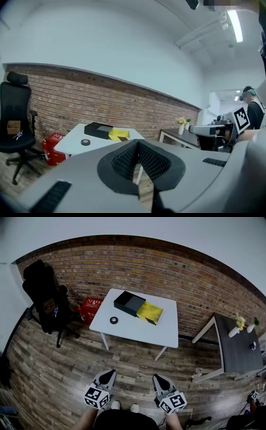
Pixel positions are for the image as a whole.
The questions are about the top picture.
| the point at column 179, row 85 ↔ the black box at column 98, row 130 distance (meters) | 1.58 |
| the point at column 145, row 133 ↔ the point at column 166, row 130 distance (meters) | 0.42 |
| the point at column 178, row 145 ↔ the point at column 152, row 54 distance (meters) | 2.26 |
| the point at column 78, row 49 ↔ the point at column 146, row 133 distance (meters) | 1.62 |
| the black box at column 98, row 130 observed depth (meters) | 0.62 |
